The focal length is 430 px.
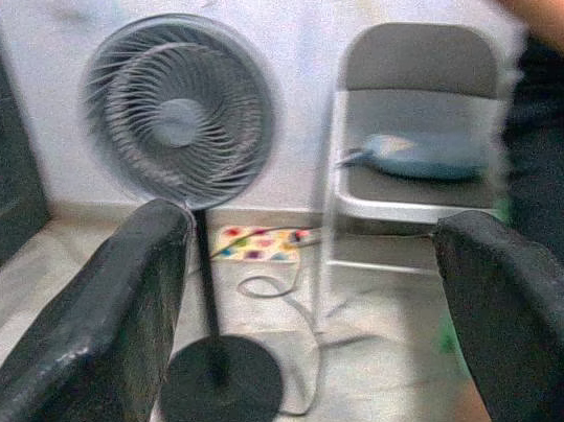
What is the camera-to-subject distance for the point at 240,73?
56.9cm

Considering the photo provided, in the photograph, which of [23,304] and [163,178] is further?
[23,304]

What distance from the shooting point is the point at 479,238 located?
0.272ft

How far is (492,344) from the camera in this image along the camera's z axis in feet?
0.255

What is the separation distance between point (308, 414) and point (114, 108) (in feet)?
2.376

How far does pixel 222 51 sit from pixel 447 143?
0.651 m

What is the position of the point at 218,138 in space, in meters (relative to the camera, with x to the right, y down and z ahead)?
(-0.090, -0.102, 0.597)

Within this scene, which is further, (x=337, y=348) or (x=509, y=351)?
(x=337, y=348)

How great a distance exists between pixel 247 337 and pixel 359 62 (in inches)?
29.69

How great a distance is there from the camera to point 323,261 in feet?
3.630

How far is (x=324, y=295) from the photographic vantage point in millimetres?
1125

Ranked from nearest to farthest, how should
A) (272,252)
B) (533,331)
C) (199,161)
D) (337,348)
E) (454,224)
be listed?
1. (533,331)
2. (454,224)
3. (199,161)
4. (337,348)
5. (272,252)

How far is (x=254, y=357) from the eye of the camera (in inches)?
39.57

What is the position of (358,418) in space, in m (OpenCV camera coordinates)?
(0.161, 0.439, 0.908)

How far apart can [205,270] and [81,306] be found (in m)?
0.741

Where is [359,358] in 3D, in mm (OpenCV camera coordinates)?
(186, 356, 1033)

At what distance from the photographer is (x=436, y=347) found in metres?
1.055

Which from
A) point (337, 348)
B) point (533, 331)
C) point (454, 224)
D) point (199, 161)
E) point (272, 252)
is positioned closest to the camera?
point (533, 331)

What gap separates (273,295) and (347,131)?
1.654 feet

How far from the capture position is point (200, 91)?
57.5cm

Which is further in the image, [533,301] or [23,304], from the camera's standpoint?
[23,304]

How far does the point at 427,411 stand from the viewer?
0.920 metres

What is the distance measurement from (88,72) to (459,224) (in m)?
0.558
